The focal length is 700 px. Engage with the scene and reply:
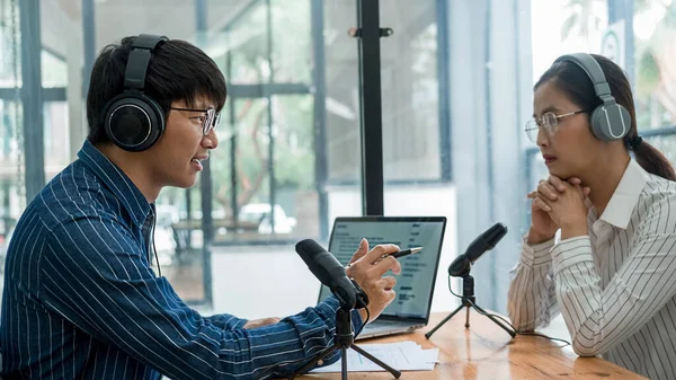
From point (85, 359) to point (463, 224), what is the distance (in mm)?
1904

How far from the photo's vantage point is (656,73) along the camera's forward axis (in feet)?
7.19

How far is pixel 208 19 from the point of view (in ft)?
8.89

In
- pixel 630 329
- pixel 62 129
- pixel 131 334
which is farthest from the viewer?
pixel 62 129

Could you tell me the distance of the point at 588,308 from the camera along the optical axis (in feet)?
4.75

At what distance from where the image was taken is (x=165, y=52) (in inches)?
49.8

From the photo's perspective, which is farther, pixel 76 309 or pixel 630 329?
pixel 630 329

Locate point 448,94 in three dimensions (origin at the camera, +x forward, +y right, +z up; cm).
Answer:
(280, 45, 39)

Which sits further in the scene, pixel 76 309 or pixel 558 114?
pixel 558 114

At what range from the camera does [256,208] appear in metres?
2.66

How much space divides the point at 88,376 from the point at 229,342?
0.23 metres

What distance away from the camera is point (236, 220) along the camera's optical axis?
2641 millimetres

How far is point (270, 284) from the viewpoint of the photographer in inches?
107

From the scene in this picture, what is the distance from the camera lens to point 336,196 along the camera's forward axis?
2703 millimetres

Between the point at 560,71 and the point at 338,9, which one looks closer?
the point at 560,71

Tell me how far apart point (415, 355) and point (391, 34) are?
1325 millimetres

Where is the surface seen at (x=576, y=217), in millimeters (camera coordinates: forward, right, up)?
(1572, 538, -61)

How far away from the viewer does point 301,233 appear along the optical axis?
2.69m

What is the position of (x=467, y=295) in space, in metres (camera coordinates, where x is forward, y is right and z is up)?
(1.76, 0.33, -0.27)

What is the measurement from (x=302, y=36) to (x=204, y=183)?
689 mm

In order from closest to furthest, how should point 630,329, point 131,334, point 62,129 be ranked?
point 131,334
point 630,329
point 62,129

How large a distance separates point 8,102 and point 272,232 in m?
1.07

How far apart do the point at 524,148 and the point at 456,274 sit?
3.43ft
